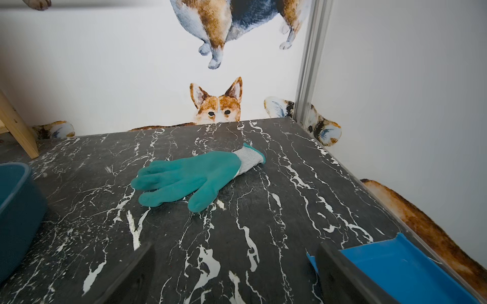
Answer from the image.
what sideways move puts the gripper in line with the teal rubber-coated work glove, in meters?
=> 0.057 m to the left
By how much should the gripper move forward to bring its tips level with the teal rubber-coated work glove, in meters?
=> 0.181 m
